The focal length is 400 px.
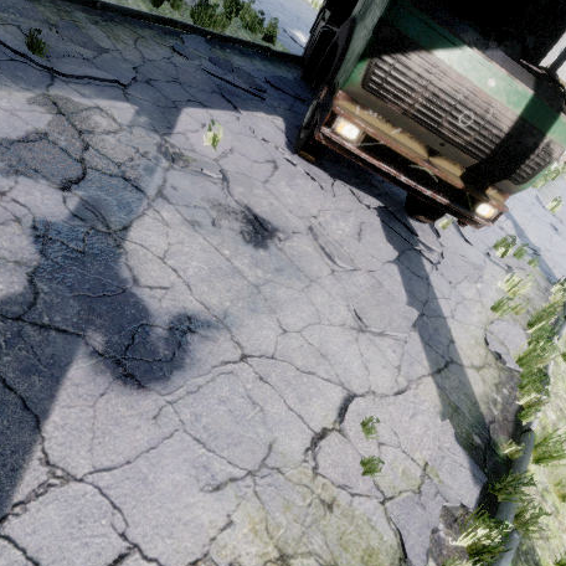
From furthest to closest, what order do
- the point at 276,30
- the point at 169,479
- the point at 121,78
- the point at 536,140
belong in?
the point at 276,30
the point at 121,78
the point at 536,140
the point at 169,479

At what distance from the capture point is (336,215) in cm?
599

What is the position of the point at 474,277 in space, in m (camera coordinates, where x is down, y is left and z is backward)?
(-0.06, -3.35, -6.92)

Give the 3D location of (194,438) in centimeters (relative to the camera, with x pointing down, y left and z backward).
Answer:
(108, 61, -265)

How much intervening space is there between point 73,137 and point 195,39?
5.08 metres

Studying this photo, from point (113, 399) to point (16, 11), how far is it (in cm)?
581

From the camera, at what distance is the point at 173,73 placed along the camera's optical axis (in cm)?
683

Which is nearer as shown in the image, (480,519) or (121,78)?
(480,519)

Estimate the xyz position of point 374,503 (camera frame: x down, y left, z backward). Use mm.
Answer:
(1726, -711, -2918)

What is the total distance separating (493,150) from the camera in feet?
17.0

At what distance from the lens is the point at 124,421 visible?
8.29 feet

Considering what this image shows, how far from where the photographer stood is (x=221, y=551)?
2223 mm

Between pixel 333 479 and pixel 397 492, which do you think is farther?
pixel 397 492

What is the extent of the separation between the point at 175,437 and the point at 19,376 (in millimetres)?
1030

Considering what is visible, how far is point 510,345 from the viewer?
581cm

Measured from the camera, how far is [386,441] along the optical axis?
11.1 ft

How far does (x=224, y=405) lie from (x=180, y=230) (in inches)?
78.2

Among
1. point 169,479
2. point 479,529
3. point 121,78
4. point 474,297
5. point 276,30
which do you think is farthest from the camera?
point 276,30

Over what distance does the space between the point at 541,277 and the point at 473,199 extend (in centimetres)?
471

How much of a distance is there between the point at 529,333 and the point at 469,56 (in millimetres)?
4319

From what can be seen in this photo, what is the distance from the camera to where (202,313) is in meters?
3.50

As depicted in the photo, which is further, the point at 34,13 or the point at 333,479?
the point at 34,13

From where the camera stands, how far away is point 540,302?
776 centimetres
